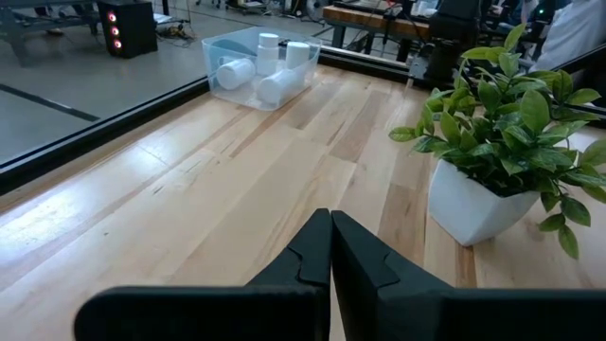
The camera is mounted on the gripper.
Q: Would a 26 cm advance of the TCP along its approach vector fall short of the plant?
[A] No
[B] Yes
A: [A] No
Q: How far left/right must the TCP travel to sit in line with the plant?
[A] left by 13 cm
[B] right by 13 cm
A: [B] right by 13 cm
